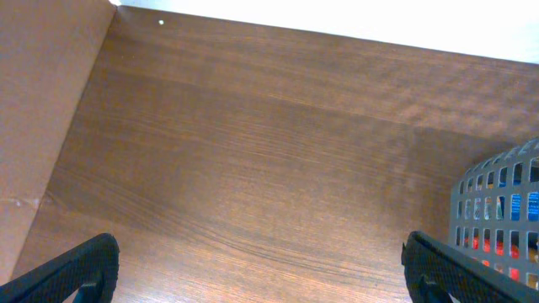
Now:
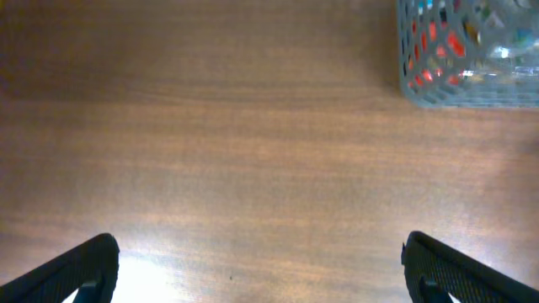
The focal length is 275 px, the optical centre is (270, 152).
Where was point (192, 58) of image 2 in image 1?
[243, 206]
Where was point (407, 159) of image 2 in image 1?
out of view
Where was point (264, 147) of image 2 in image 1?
out of view
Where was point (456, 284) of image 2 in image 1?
on the gripper
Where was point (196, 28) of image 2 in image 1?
[251, 176]
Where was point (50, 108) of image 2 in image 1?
[104, 226]
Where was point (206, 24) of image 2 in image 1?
[261, 174]
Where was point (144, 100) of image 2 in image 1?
[192, 239]
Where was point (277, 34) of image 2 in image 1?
[327, 199]
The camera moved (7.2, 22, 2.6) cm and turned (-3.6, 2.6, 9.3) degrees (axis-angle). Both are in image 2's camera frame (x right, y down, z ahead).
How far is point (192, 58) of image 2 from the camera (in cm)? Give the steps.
Match in image 1: (243, 206)
Lens distortion: small
Corrected for the turn = (243, 206) rotated by (3.6, -2.6, -9.3) degrees = (238, 193)
Parallax in y = 193 − 58 = 135 px
Pixels from centre = 193 − 152 = 41 px
Depth = (focal length × move down − pixels from centre × move ahead) ÷ parallax = (275 × 22 − 41 × 2.6) ÷ 135 = (6050 − 106.6) ÷ 135 = 5943.4 ÷ 135 = 44.0 cm
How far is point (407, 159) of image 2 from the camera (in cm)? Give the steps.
Match in image 1: out of view, so can't triangulate
Depth ≈ 38.5 cm
